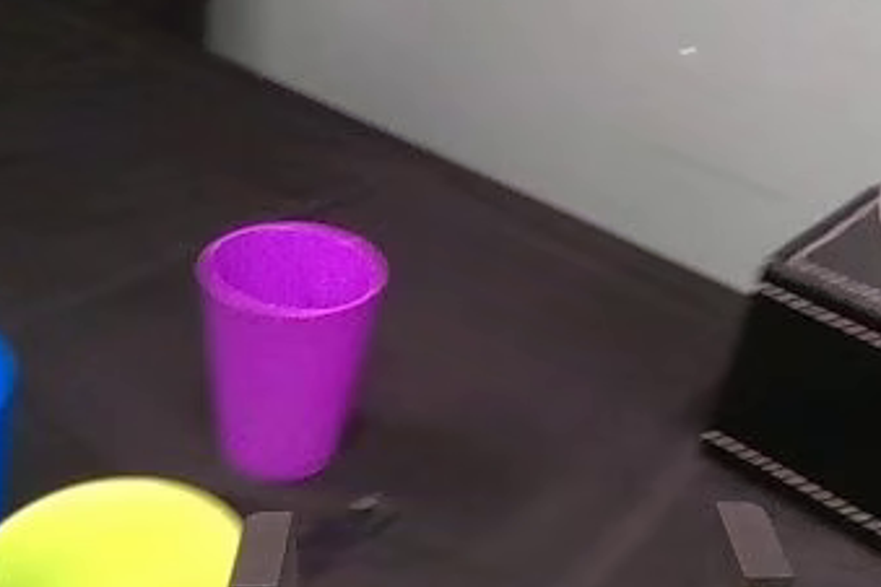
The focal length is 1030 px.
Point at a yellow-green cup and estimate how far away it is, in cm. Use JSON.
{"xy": [107, 557], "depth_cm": 25.9}
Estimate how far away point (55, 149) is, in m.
0.61
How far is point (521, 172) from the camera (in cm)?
96.3
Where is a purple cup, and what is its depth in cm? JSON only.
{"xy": [276, 276], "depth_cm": 39.8}
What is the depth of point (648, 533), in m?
0.39
